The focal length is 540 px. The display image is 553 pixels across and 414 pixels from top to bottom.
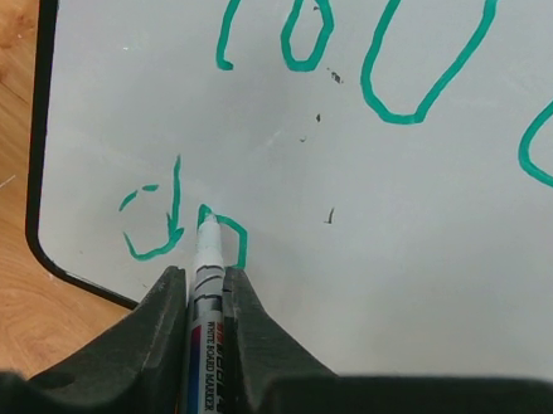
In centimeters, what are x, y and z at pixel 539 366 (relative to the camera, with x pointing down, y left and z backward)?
(6.2, -10.2, -21.8)

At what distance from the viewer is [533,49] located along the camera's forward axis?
15.5cm

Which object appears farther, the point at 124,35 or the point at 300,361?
the point at 124,35

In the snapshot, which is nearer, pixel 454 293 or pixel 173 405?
pixel 173 405

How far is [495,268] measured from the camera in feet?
0.65

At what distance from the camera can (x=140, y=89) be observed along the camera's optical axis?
18.0cm

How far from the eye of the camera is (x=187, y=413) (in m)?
0.10

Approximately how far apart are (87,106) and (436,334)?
0.520 feet

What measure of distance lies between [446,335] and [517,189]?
0.07m

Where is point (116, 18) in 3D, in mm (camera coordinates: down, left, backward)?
(-60, 51, -167)

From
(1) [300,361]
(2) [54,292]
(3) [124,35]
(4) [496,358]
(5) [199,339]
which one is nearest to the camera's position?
(1) [300,361]

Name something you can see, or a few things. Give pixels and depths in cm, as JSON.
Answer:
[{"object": "marker", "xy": [208, 340], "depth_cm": 11.6}]

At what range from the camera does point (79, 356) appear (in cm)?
8.5

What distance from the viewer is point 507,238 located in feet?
0.63

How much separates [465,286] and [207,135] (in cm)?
10.9

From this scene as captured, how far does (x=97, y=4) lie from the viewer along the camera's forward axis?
165 millimetres

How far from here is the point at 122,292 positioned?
23.5 cm

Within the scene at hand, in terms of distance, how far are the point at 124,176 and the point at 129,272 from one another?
48mm
